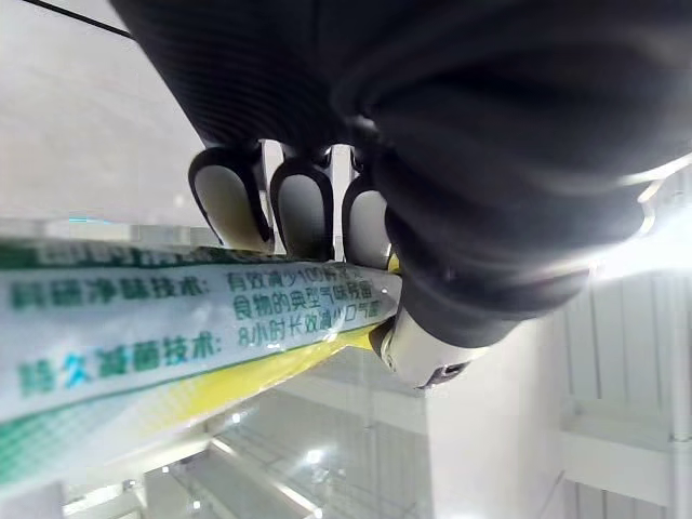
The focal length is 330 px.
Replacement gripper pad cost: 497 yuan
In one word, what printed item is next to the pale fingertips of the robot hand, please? Tube
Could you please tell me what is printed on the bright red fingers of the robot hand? The fingers are black, not red.
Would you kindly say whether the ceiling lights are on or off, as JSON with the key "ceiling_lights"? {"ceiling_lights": "on"}
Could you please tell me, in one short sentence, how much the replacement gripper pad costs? The replacement gripper pad costs 497 yuan.
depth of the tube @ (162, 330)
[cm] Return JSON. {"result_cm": 4.9}
